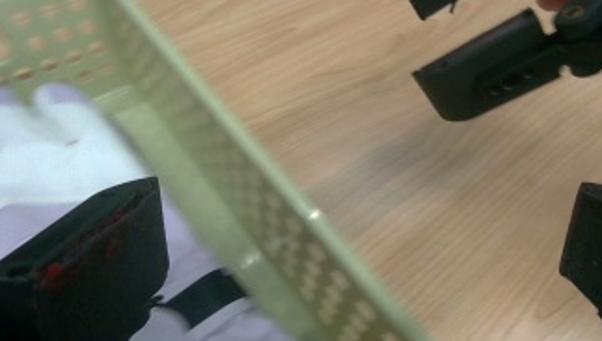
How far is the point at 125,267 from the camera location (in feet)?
0.233

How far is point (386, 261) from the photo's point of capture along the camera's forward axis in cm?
23.5

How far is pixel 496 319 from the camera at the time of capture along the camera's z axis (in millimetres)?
216

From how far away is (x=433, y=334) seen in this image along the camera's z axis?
0.211 meters

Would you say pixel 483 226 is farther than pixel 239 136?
Yes

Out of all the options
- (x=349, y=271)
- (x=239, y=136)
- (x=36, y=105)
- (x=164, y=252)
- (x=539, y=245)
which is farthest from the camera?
(x=539, y=245)

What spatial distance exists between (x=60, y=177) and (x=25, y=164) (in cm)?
1.5

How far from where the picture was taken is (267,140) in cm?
28.5

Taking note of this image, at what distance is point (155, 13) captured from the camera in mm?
361

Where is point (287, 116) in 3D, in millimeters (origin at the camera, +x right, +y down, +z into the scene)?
(-9, -39, 298)

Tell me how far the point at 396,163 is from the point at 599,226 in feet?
0.674

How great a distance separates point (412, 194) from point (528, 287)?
88 mm

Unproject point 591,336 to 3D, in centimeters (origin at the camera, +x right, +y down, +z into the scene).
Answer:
(16.2, 9.3, 21.2)

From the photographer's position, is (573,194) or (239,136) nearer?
(239,136)

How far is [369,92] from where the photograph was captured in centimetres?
31.6

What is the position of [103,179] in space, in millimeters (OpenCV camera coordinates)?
(-88, 4, 187)

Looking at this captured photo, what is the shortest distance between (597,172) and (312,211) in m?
0.243

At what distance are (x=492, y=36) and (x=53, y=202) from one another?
0.180 m

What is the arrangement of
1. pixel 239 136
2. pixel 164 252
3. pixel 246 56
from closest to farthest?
pixel 164 252 → pixel 239 136 → pixel 246 56

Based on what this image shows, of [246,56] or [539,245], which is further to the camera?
[246,56]

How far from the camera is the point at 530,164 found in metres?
0.281

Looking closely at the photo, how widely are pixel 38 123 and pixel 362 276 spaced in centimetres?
17.0

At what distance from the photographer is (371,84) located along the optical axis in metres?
0.321
